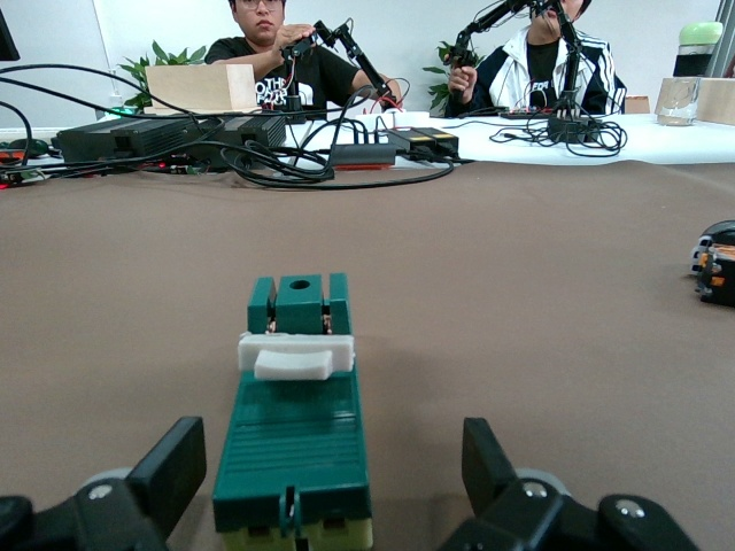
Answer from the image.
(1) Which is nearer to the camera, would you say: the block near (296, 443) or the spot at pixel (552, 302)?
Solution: the block near (296, 443)
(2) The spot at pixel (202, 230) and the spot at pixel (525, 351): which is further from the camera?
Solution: the spot at pixel (202, 230)
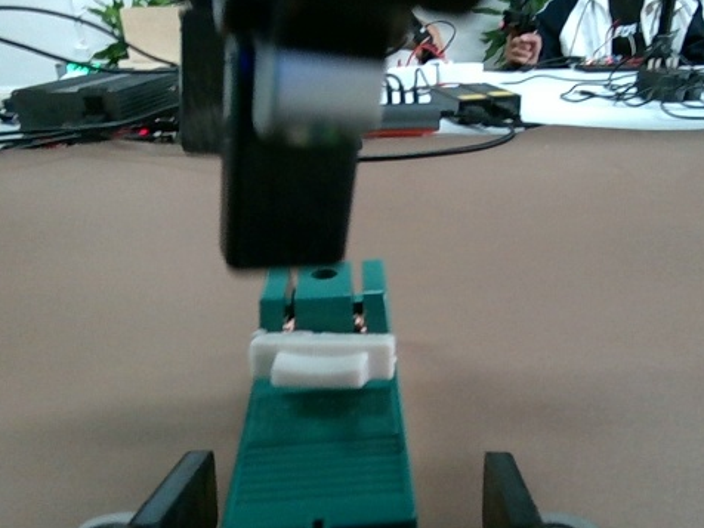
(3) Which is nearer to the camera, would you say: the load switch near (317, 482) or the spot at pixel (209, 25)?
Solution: the load switch near (317, 482)
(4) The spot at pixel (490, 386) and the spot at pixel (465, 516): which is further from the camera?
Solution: the spot at pixel (490, 386)
